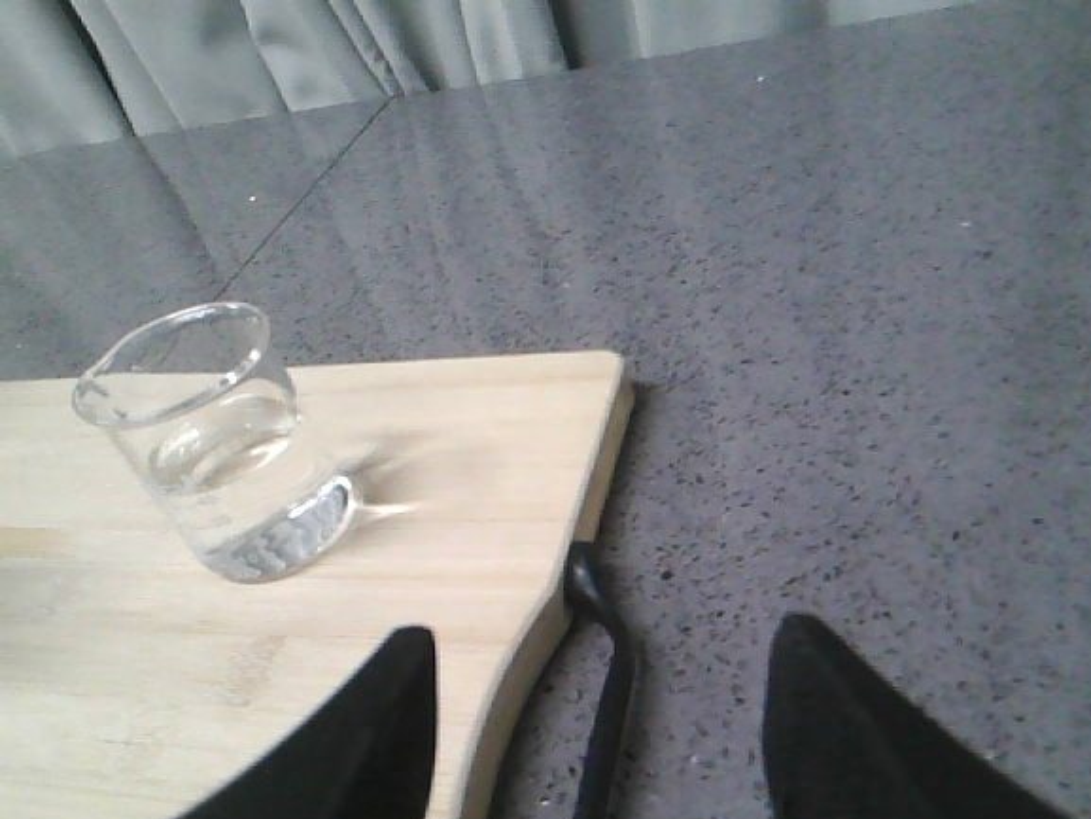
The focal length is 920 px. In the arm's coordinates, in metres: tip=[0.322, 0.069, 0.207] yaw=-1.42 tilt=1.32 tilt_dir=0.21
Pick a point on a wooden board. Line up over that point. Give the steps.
Wooden board: at (154, 676)
Where the gripper would land: below the image
Offset right in the image ≈ -0.129 m
Offset up in the image ≈ 0.078 m
Image right, in the arm's axes = (cos(yaw), sin(yaw)) = (cos(-1.42), sin(-1.42)) = (0.150, -0.989)
Image up, in the arm's axes = (-sin(yaw), cos(yaw)) = (0.989, 0.150)
Move = offset right · image right + offset up · image up = -0.129 · (0.150, -0.989) + 0.078 · (0.989, 0.150) = (0.058, 0.139) m
Goal = tip + move = (0.322, 0.069) + (0.058, 0.139) = (0.380, 0.208) m
Distance to move = √(0.058² + 0.139²) = 0.151 m
Lined up before moving (within 0.02 m)? 0.151 ≥ 0.02, so no
